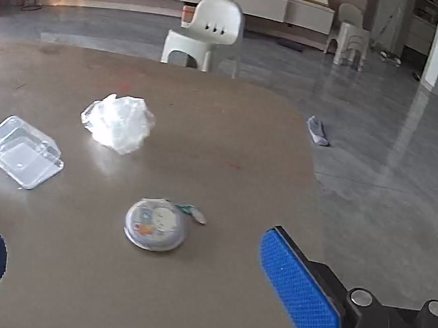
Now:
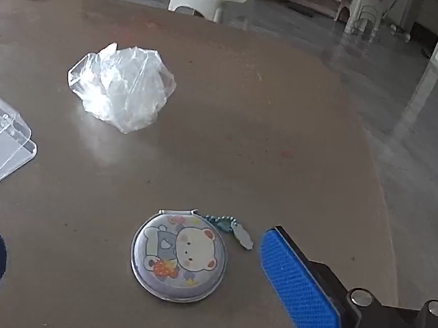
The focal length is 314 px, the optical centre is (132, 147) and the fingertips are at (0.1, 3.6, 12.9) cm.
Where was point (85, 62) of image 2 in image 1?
[93, 107]
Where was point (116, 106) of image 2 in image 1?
[115, 136]
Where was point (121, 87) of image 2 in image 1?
[118, 123]
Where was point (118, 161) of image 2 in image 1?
[115, 173]
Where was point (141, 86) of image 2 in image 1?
[131, 123]
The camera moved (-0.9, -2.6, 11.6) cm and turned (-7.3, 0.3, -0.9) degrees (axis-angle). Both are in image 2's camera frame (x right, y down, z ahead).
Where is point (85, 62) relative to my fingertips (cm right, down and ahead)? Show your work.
In image 1: (93, 107)
Lens distortion: small
Without the rotation = (93, 107) rotated by (7.3, -0.3, 0.9) degrees = (91, 65)
Parallax in x = 91 - 85 = 6 px, too small to triangulate
Depth: about 26.1 cm
Right of the camera: about -4.1 cm
Down from the camera: about -7.3 cm
From the fingertips = (right, down, depth) - fingertips = (-4.1, -7.3, 26.1) - (0.1, 3.6, 12.9) = (-4.2, -10.9, 13.2) cm
Is that point where the fingertips would close? no
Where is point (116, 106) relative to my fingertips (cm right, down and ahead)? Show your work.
In image 1: (115, 136)
Lens distortion: too large to triangulate
Depth: about 23.4 cm
Right of the camera = (x - centre x) * depth / focal length = (116 - 132) * 23.4 / 314 = -1.2 cm
Down from the camera = (y - centre y) * depth / focal length = (106 - 147) * 23.4 / 314 = -3.1 cm
From the fingertips = (right, down, depth) - fingertips = (-1.2, -3.1, 23.4) - (0.1, 3.6, 12.9) = (-1.3, -6.7, 10.5) cm
Is that point where the fingertips would close? no
